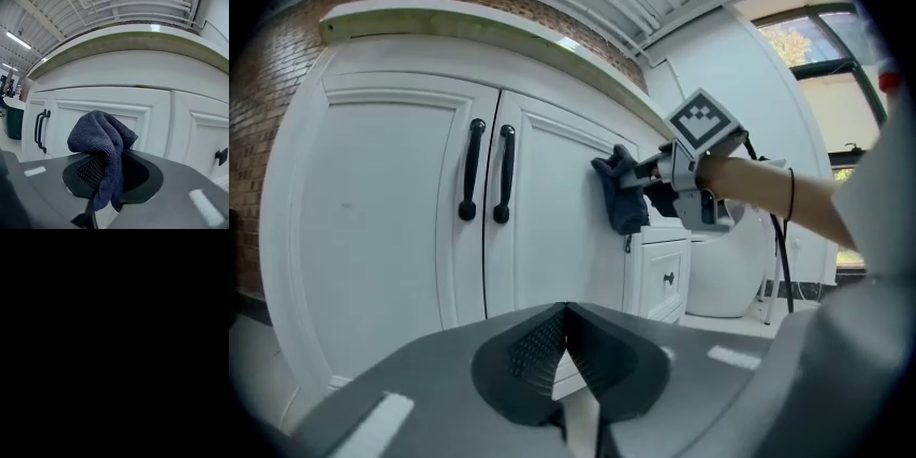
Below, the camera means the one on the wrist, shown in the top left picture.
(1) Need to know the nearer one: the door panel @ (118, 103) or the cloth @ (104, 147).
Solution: Closer: the cloth
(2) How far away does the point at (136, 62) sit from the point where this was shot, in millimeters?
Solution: Its depth is about 116 mm.
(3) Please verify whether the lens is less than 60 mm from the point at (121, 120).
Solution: No
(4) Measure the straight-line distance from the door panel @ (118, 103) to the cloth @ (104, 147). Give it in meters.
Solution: Around 0.069 m.
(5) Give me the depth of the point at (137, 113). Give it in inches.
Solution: 4.1 in, roughly.
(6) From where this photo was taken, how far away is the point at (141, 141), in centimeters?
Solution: 9.9 cm from the camera.
